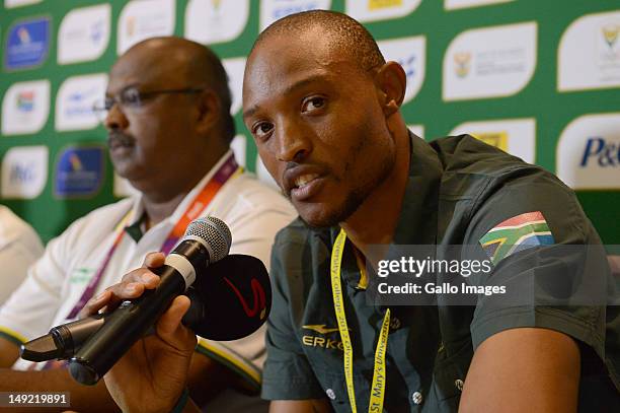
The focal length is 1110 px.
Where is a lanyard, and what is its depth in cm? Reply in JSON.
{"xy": [174, 232], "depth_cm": 158.9}
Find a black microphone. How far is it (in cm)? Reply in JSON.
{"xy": [207, 313], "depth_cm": 106.6}
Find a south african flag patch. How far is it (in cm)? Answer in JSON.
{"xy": [517, 235], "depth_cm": 105.0}
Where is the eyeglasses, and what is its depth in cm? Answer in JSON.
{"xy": [134, 99], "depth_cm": 166.4}
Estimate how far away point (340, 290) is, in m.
1.229
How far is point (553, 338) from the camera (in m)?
1.003
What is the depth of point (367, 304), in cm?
121.8
